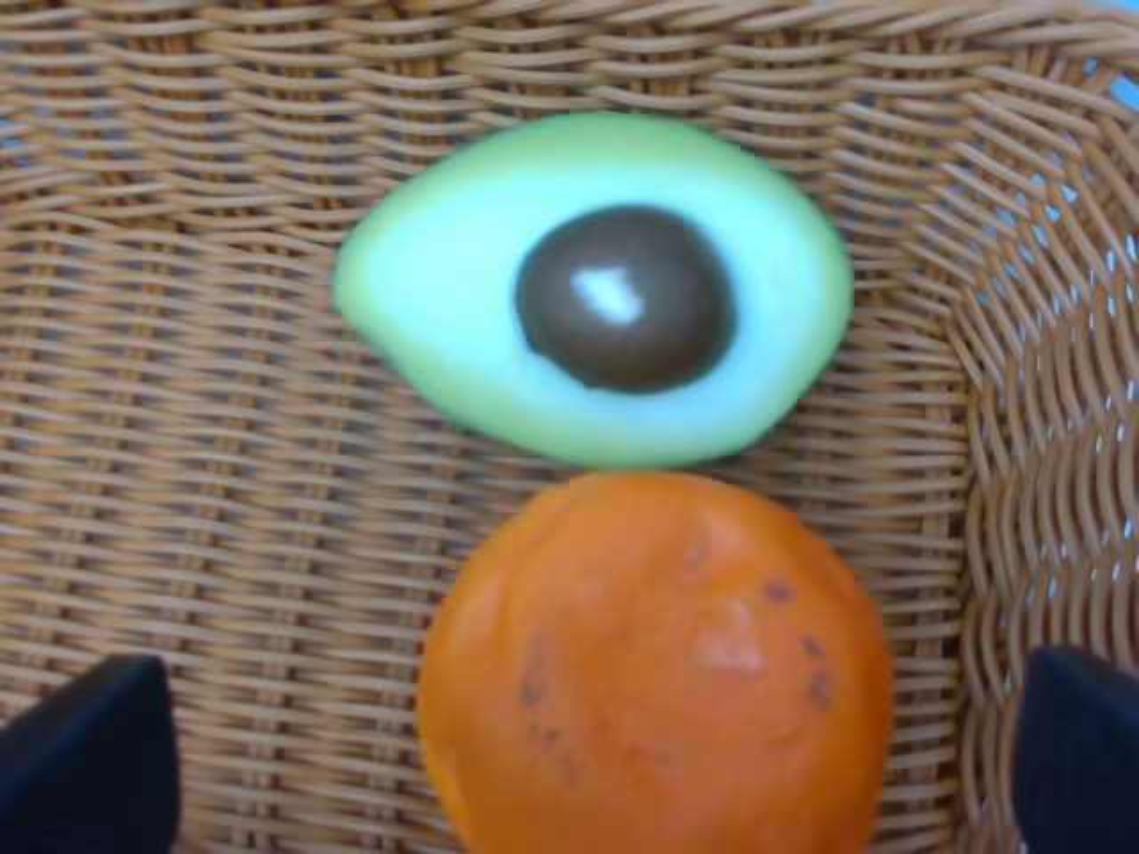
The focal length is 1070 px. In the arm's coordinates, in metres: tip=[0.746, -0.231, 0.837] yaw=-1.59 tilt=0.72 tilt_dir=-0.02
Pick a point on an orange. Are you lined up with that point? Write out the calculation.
Orange: at (659, 668)
Spot straight below the gripper: (601, 729)
Offset right in the picture ~ 0.009 m
Offset up in the picture ~ 0.008 m
Picture right, in the arm's axes = (cos(yaw), sin(yaw)) = (cos(-1.59), sin(-1.59)) = (-0.019, -1.000)
Picture up, in the arm's axes = (-sin(yaw), cos(yaw)) = (1.000, -0.019)
Move = offset right * picture right + offset up * picture up = 0.009 * (-0.019, -1.000) + 0.008 * (1.000, -0.019) = (0.008, -0.009) m
Target = tip + move = (0.746, -0.231) + (0.008, -0.009) = (0.754, -0.240) m
Length of the move = sqrt(0.008**2 + (-0.009)**2) = 0.012 m
Lined up (within 0.02 m)? 0.012 < 0.02, so yes
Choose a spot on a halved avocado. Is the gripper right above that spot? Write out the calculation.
Halved avocado: at (597, 287)
Spot straight below the gripper: (601, 729)
Offset right in the picture ~ 0.001 m
Offset up in the picture ~ 0.070 m
Picture right, in the arm's axes = (cos(yaw), sin(yaw)) = (cos(-1.59), sin(-1.59)) = (-0.019, -1.000)
Picture up, in the arm's axes = (-sin(yaw), cos(yaw)) = (1.000, -0.019)
Move = offset right * picture right + offset up * picture up = 0.001 * (-0.019, -1.000) + 0.070 * (1.000, -0.019) = (0.070, -0.002) m
Target = tip + move = (0.746, -0.231) + (0.070, -0.002) = (0.816, -0.233) m
Length of the move = sqrt(0.070**2 + (-0.002)**2) = 0.070 m
Lined up (within 0.02 m)? 0.070 >= 0.02, so no
